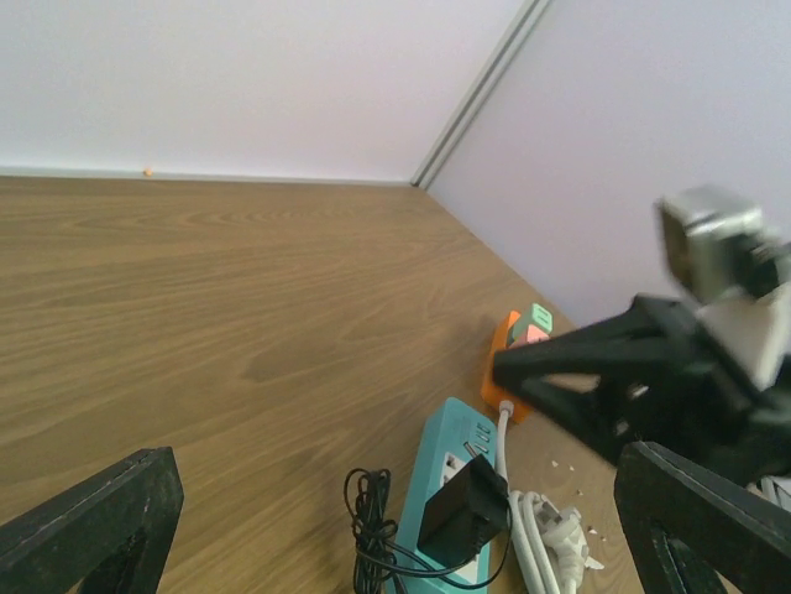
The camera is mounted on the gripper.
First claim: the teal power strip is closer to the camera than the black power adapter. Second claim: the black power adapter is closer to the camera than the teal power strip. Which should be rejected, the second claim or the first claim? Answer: The first claim.
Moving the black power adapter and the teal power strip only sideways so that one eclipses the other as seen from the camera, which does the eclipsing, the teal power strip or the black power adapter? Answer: The black power adapter.
